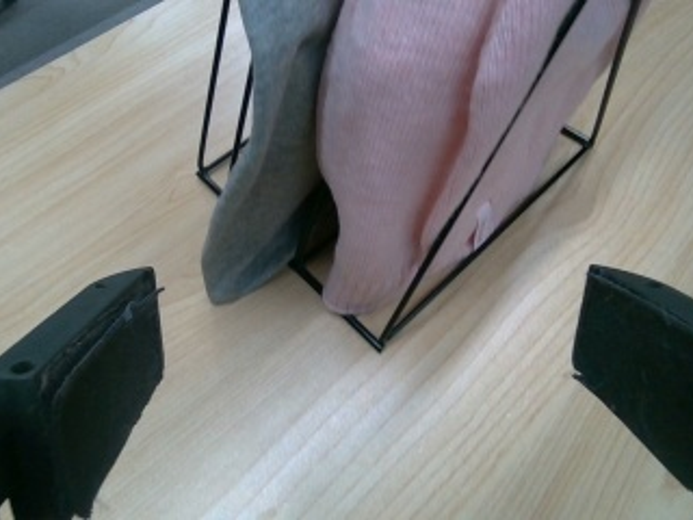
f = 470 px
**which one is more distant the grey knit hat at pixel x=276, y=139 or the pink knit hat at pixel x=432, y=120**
The grey knit hat

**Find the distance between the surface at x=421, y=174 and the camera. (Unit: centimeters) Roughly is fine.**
17 cm

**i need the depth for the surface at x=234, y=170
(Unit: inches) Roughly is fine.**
7 in

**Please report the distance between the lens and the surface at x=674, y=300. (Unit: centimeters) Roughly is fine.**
8 cm

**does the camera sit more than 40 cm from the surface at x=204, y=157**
No

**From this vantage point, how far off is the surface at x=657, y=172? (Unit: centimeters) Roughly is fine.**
29 cm

